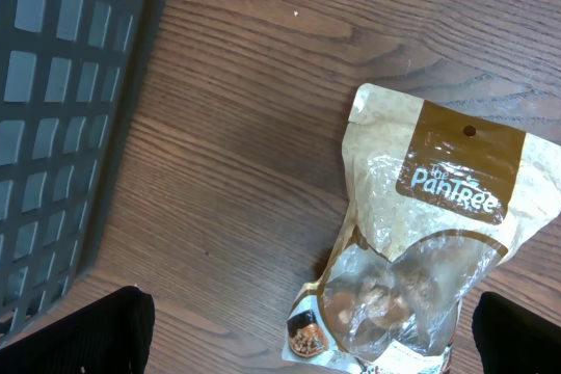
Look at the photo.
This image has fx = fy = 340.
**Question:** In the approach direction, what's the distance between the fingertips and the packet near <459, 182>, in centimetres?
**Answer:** Looks like 12.1cm.

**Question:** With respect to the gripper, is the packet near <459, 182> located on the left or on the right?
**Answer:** Should be right.

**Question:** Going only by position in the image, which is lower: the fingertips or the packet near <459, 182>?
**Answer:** In the image, the fingertips appear lower than the packet near <459, 182>.

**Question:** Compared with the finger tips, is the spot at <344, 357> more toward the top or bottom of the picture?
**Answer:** The spot at <344, 357> is nearer the bottom of the picture than the finger tips.

